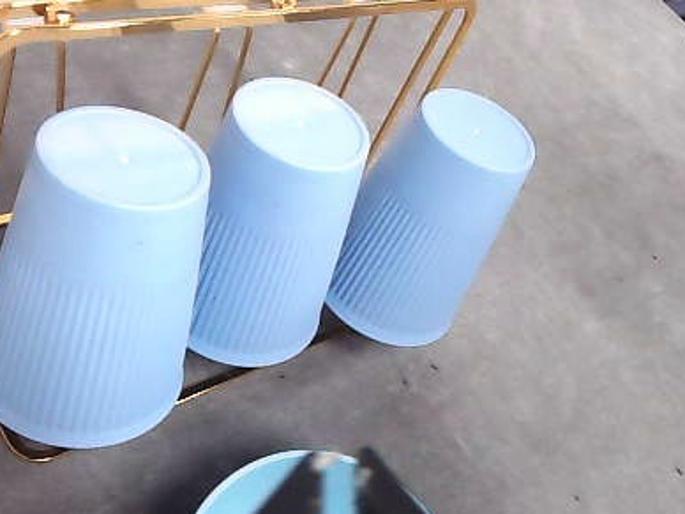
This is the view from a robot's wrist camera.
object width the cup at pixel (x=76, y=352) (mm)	69
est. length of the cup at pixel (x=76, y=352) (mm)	128
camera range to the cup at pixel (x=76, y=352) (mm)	283
